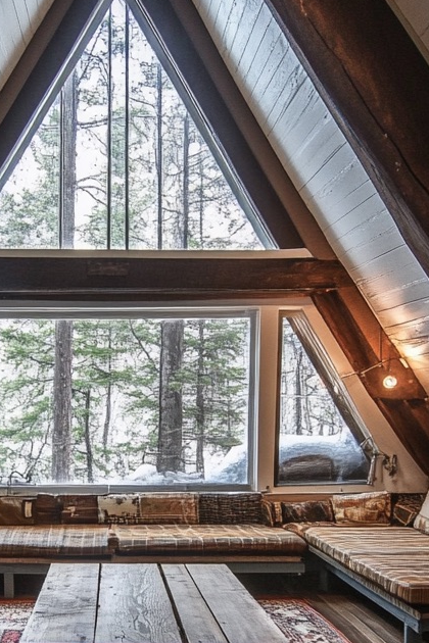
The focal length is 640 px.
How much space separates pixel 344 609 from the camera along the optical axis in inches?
164

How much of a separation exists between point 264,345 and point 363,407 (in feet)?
3.13

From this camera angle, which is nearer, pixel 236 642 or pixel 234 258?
pixel 236 642

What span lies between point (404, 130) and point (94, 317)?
121 inches

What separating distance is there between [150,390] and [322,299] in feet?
5.10

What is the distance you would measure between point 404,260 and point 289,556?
217 centimetres

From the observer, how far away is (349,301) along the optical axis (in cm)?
516

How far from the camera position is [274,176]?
5057 mm

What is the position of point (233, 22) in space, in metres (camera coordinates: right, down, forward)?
(0.09, -1.95, 4.65)

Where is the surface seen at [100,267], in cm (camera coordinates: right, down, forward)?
(-87, -39, 482)

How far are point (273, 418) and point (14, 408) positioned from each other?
2148mm

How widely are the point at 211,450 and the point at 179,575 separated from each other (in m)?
2.07

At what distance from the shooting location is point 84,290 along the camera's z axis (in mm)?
4891

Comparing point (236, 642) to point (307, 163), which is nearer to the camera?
point (236, 642)

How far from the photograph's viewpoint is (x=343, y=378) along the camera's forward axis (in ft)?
17.7

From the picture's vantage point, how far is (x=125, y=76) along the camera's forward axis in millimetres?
5317

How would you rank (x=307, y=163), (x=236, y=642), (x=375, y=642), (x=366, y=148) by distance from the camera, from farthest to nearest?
(x=307, y=163)
(x=375, y=642)
(x=366, y=148)
(x=236, y=642)

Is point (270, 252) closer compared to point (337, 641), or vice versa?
point (337, 641)

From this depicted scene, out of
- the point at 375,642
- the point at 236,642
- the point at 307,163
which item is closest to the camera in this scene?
the point at 236,642

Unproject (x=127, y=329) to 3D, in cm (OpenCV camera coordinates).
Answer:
(-75, 8, 538)

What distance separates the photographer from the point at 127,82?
5.32 metres

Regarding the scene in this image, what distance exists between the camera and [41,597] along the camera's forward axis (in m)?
2.73

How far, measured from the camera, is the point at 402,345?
16.4 ft
